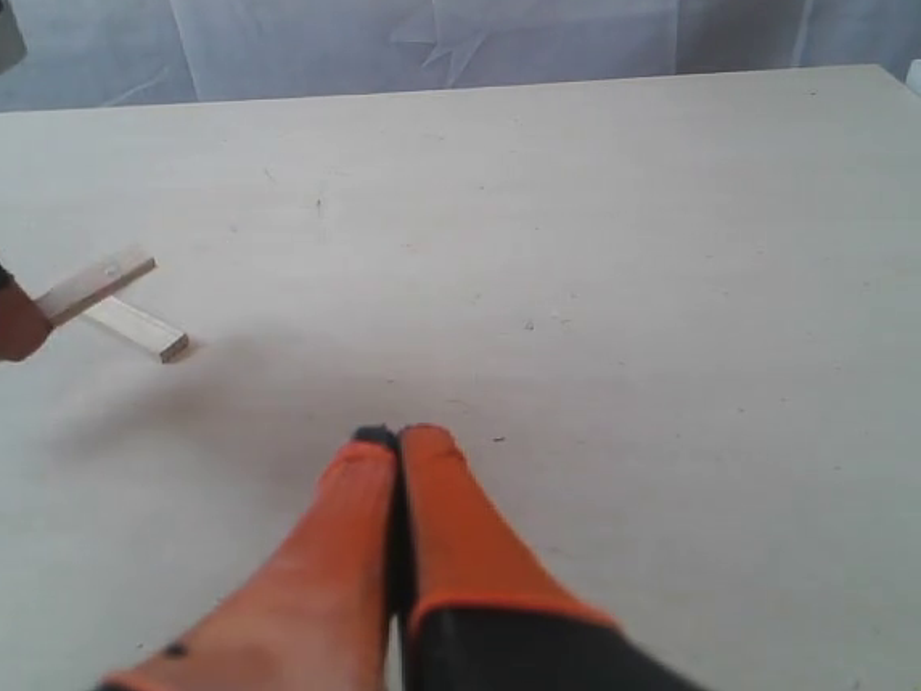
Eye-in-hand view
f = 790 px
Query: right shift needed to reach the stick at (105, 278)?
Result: no
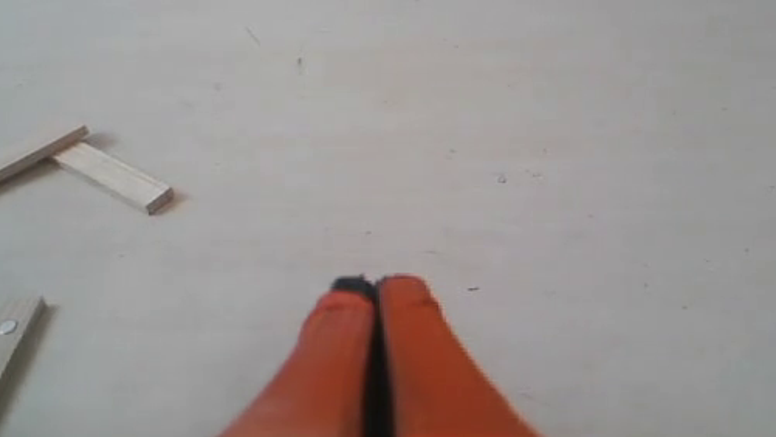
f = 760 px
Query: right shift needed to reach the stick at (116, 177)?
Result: no
